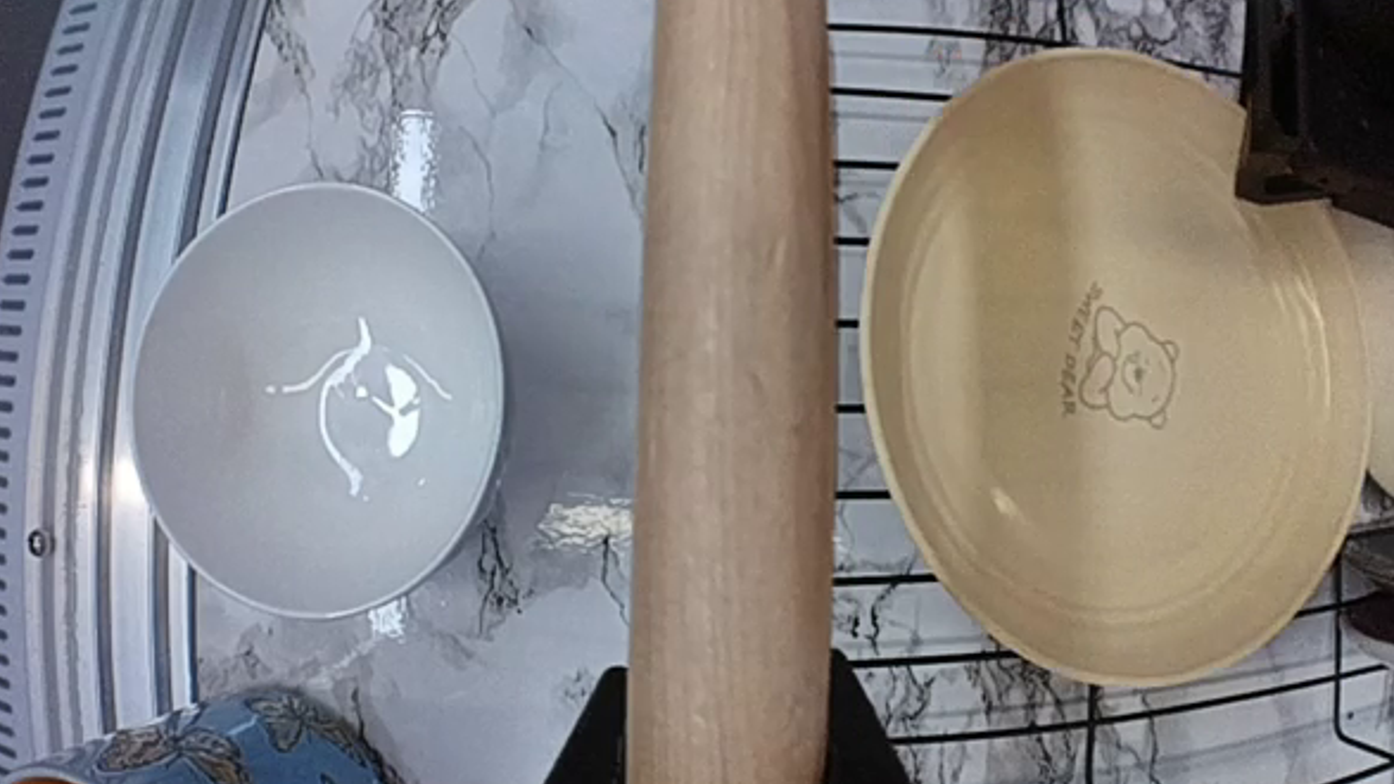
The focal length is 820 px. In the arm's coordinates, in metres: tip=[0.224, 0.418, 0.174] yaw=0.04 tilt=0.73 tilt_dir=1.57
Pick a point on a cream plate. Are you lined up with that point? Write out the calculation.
Cream plate: at (1119, 393)
Going straight down, the gripper lands at: (714, 691)
Error right in the image ≈ 0.148 m
Error up in the image ≈ 0.055 m
Image right, in the arm's axes = (cos(yaw), sin(yaw)) = (cos(0.04), sin(0.04)) = (0.999, 0.040)
Image up, in the arm's axes = (-sin(yaw), cos(yaw)) = (-0.040, 0.999)
Move = error right × image right + error up × image up = 0.148 × (0.999, 0.040) + 0.055 × (-0.040, 0.999) = (0.146, 0.061) m
New position = tip + move = (0.224, 0.418) + (0.146, 0.061) = (0.370, 0.479) m
Length of the move = √(0.146² + 0.061²) = 0.158 m
Lined up (within 0.02 m)? 0.158 ≥ 0.02, so no
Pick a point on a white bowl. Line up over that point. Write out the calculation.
White bowl: at (317, 405)
Going straight down, the gripper lands at: (714, 691)
Error right in the image ≈ -0.123 m
Error up in the image ≈ 0.052 m
Image right, in the arm's axes = (cos(yaw), sin(yaw)) = (cos(0.04), sin(0.04)) = (0.999, 0.040)
Image up, in the arm's axes = (-sin(yaw), cos(yaw)) = (-0.040, 0.999)
Move = error right × image right + error up × image up = -0.123 × (0.999, 0.040) + 0.052 × (-0.040, 0.999) = (-0.125, 0.047) m
New position = tip + move = (0.224, 0.418) + (-0.125, 0.047) = (0.099, 0.465) m
Length of the move = √((-0.125)² + 0.047²) = 0.134 m
Lined up already (within 0.02 m)? 0.134 ≥ 0.02, so no
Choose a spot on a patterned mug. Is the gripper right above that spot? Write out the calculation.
Patterned mug: at (248, 775)
Going straight down, the gripper lands at: (714, 691)
Error right in the image ≈ -0.119 m
Error up in the image ≈ -0.057 m
Image right, in the arm's axes = (cos(yaw), sin(yaw)) = (cos(0.04), sin(0.04)) = (0.999, 0.040)
Image up, in the arm's axes = (-sin(yaw), cos(yaw)) = (-0.040, 0.999)
Move = error right × image right + error up × image up = -0.119 × (0.999, 0.040) + (-0.057) × (-0.040, 0.999) = (-0.117, -0.062) m
New position = tip + move = (0.224, 0.418) + (-0.117, -0.062) = (0.107, 0.356) m
Length of the move = √((-0.117)² + (-0.062)²) = 0.132 m
Lined up (within 0.02 m)? 0.132 ≥ 0.02, so no
